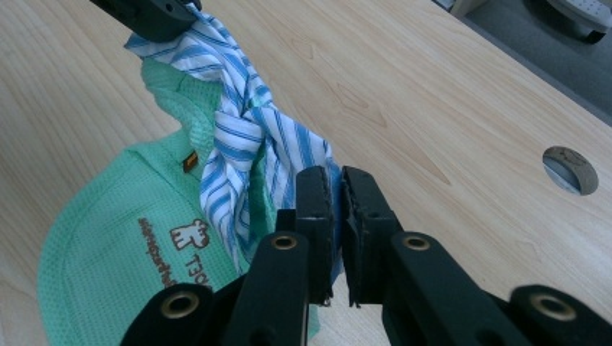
10 cm: is the spot at (433, 175) farther than that from the camera?
yes
What's the distance to the spot at (596, 224) from the camera position?
about 24.9 cm
depth of the spot at (352, 80)
about 29.5 cm
Which sits in front relative to the camera, the spot at (186, 280) or the spot at (277, 159)?
the spot at (277, 159)
